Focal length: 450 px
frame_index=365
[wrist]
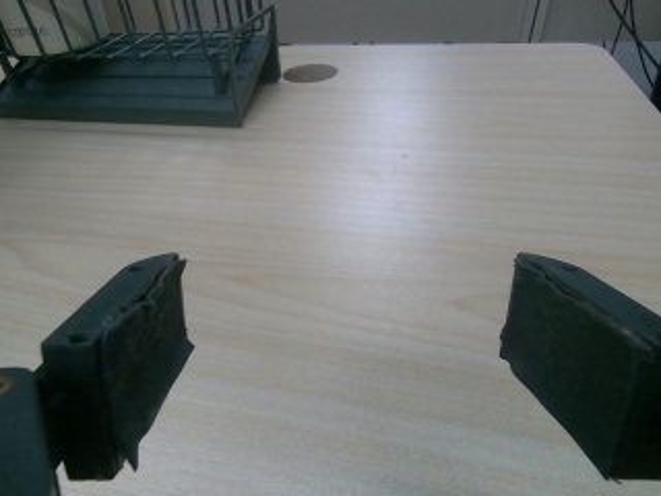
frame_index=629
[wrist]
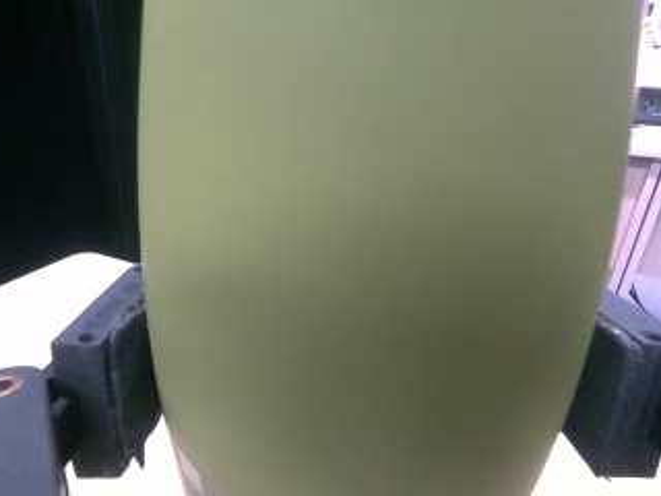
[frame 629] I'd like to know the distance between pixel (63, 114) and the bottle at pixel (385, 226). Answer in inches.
60.2
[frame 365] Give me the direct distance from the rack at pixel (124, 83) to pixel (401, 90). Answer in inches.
8.6
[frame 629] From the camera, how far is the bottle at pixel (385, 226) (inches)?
2.0
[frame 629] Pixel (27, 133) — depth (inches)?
47.2
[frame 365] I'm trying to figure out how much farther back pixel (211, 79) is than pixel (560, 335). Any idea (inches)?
9.8
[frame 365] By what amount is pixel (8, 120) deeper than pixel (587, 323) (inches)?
10.9
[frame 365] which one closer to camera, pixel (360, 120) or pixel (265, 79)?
pixel (360, 120)
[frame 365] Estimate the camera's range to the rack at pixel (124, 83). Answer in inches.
13.5
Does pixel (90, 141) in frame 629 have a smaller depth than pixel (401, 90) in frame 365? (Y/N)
N
